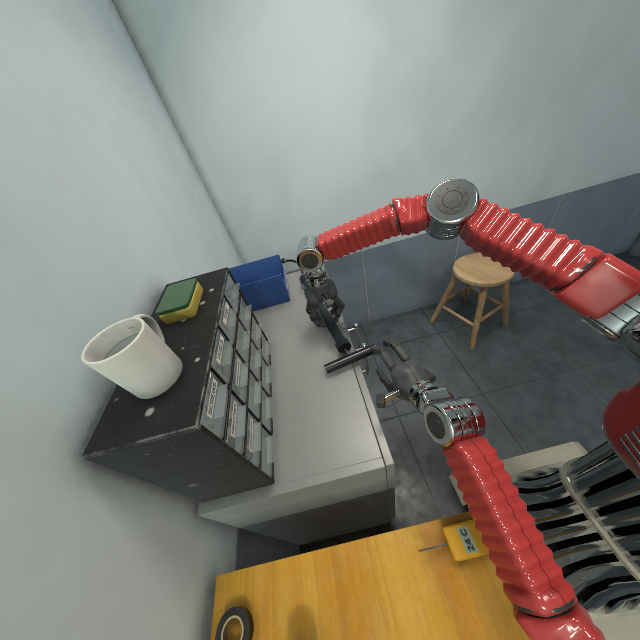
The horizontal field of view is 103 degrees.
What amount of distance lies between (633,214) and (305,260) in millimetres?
2361

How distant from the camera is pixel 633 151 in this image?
4.414ft

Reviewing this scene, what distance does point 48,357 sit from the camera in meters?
0.333

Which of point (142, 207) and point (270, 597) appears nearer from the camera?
point (270, 597)

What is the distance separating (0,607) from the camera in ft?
0.777

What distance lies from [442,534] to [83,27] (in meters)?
1.361

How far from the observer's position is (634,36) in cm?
102.2

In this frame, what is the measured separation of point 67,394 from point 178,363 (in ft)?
0.457

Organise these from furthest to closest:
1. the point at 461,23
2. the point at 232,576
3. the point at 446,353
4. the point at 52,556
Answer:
1. the point at 446,353
2. the point at 461,23
3. the point at 232,576
4. the point at 52,556

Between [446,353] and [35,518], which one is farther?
[446,353]

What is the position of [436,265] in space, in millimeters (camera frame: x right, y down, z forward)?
(760, -355, 1635)

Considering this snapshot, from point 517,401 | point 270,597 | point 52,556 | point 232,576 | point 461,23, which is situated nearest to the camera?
point 52,556

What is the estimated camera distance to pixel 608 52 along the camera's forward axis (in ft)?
3.422

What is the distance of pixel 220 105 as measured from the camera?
95.4cm

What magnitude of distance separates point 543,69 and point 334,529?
202.9cm

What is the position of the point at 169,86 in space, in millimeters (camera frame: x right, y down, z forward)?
(-540, -837, 899)

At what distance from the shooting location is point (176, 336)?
1.510ft

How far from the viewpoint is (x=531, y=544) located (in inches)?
12.74

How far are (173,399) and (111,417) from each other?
0.093 metres

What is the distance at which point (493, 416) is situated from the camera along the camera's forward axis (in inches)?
49.47

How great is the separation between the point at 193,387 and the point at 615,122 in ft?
7.015

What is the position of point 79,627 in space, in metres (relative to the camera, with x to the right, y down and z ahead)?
(-0.278, 0.355, 0.289)
